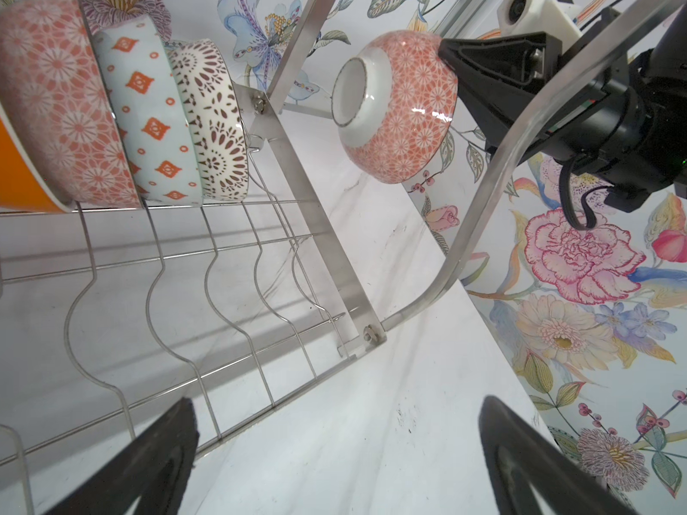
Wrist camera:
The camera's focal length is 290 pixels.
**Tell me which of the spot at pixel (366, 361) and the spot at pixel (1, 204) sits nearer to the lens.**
The spot at pixel (1, 204).

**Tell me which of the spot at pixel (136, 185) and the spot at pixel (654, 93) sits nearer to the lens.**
The spot at pixel (136, 185).

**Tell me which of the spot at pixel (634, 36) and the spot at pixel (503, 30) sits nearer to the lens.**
The spot at pixel (634, 36).

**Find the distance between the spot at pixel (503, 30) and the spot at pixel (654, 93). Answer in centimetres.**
About 12.5 cm.

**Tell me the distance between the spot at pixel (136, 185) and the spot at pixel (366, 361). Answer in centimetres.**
About 25.6 cm.

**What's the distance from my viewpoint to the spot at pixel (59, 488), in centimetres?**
About 15.9 cm.

